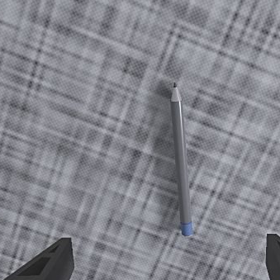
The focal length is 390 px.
To be level with the pen, the gripper must still advance 0.105 m.
The left/right displacement of the pen relative to the tool tip is 0.003 m right.
